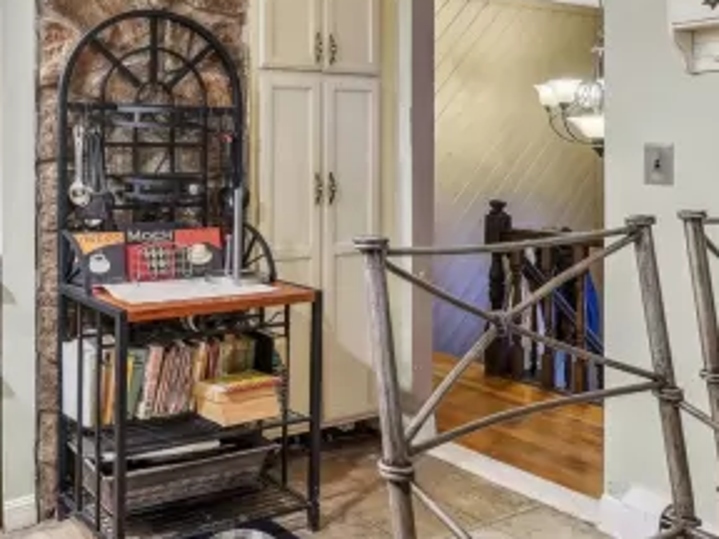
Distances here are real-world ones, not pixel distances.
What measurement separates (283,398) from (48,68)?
131 cm

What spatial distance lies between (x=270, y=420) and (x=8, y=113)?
128cm

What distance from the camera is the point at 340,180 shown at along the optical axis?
128 inches

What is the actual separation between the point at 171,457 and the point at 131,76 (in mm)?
1268

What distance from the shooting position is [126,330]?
215 centimetres

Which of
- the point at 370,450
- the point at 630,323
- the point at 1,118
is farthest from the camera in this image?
the point at 370,450

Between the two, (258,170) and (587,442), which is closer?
(258,170)

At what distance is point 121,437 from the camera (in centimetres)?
218

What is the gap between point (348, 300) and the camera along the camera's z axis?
3.33m

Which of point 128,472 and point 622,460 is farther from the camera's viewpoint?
point 622,460

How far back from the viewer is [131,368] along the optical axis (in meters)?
2.33

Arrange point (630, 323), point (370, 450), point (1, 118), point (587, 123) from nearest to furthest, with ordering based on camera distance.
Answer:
1. point (1, 118)
2. point (630, 323)
3. point (370, 450)
4. point (587, 123)

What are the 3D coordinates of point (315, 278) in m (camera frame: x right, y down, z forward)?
(-0.19, 0.03, 3.21)

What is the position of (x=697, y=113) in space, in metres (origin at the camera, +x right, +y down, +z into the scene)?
(0.92, -0.47, 2.60)

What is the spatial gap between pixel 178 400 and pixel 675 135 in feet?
5.49

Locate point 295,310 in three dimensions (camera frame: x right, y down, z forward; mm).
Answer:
(-266, 156, 3147)

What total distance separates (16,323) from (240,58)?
1.27 meters

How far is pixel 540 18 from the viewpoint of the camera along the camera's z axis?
5706mm

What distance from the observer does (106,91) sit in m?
2.49

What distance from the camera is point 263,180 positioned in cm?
301

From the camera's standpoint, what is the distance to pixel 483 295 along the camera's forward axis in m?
5.58

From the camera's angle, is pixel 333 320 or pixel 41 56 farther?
pixel 333 320

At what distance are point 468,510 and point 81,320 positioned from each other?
1468 mm
